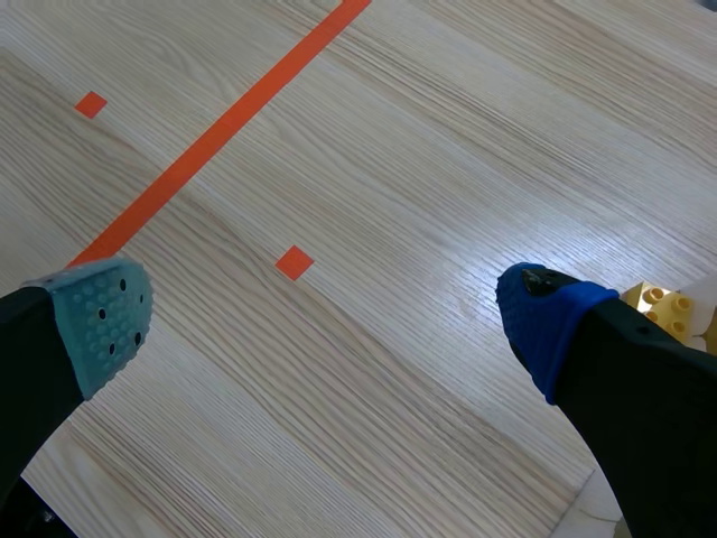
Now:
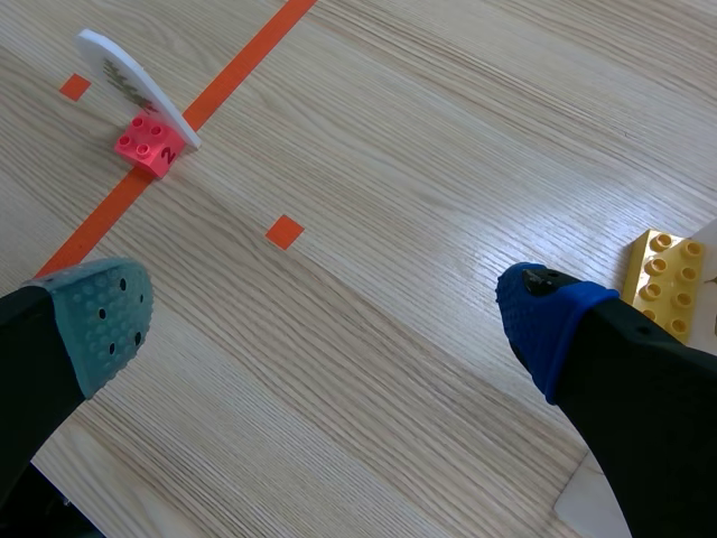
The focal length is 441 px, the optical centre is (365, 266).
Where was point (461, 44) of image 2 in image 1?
[471, 90]
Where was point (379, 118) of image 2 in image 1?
[391, 156]
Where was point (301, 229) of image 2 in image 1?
[311, 261]
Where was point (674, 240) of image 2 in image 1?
[666, 294]
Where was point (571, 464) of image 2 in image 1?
[563, 504]
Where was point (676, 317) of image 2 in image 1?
hidden
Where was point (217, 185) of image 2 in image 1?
[230, 212]
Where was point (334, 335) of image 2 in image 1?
[339, 368]
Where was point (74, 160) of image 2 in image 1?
[87, 178]
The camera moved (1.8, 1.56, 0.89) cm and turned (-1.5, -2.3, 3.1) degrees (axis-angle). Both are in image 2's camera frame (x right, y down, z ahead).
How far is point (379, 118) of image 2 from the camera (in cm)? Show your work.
Match in image 1: (391, 156)
Lens distortion: small
With the camera's turn undone = (391, 156) rotated by (1.5, 2.3, -3.1) degrees = (403, 142)
Parallax in x = 403 - 379 = 24 px
Pixels from centre = 403 - 365 = 38 px
Depth = (focal length * move right - pixels from centre * move ahead) / parallax = (441 * 1.8 - 38 * 0.89) / 24 = (793.8 - 33.82) / 24 = 759.98 / 24 = 31.7 cm
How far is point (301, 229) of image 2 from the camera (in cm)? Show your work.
Match in image 1: (311, 261)
Lens distortion: small
With the camera's turn undone = (311, 261) rotated by (1.5, 2.3, -3.1) degrees = (328, 252)
Parallax in x = 328 - 301 = 27 px
Pixels from centre = 328 - 365 = -37 px
Depth = (focal length * move right - pixels from centre * move ahead) / parallax = (441 * 1.8 - (-37) * 0.89) / 27 = (793.8 - (-32.93)) / 27 = 826.73 / 27 = 30.6 cm
